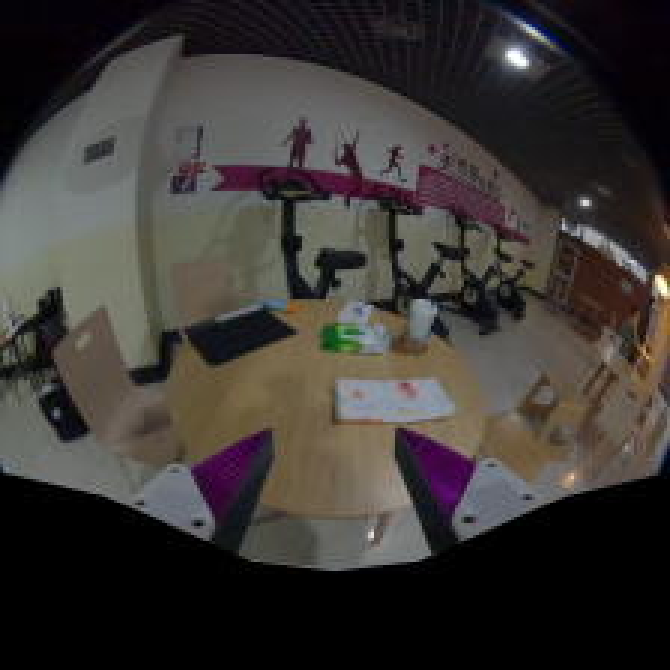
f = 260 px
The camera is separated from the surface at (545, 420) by 1.6 metres.
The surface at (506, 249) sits 4.3 metres from the camera.
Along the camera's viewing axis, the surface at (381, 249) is 2.8 metres out.
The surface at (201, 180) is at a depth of 1.6 metres.
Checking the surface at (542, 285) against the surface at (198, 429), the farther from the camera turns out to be the surface at (542, 285).
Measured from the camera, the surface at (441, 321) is 2.3 metres away.
